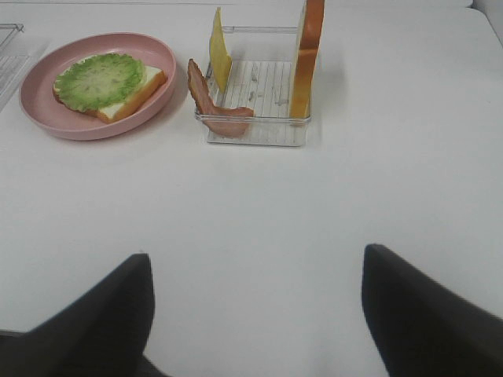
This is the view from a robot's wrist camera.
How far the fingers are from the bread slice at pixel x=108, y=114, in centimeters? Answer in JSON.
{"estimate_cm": 41.9}

